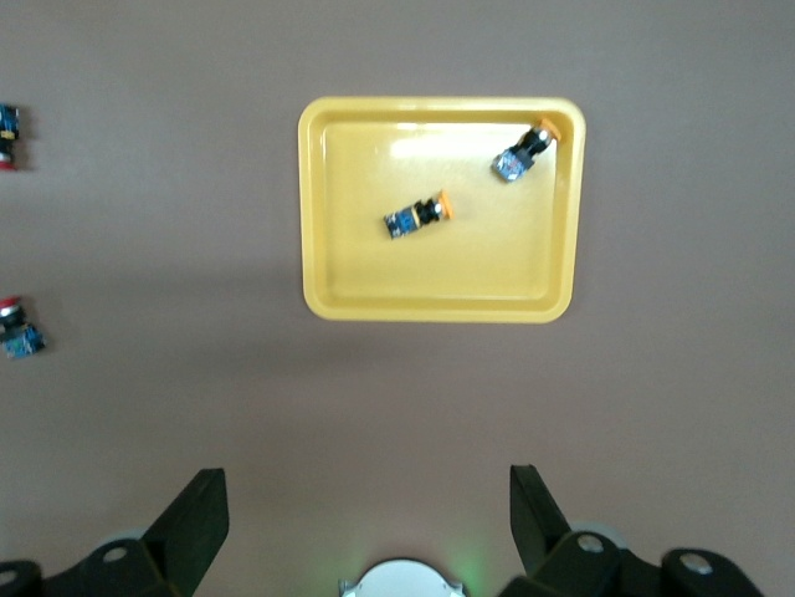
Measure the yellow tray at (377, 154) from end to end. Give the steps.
Physical size ≈ 33.0 cm
Endpoints: (301, 208), (578, 210)
Size in pixels = √((578 - 301)² + (210 - 208)²) = 277 px
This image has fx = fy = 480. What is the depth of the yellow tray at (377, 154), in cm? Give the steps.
Distance from the camera = focal length × physical size / size in pixels = 480 × 33.0 / 277 = 57.2 cm
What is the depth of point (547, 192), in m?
0.589
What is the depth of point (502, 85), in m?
0.565
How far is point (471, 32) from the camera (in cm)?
55.5
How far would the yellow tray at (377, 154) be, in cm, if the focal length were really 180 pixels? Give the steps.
Distance from the camera = focal length × physical size / size in pixels = 180 × 33.0 / 277 = 21.4 cm
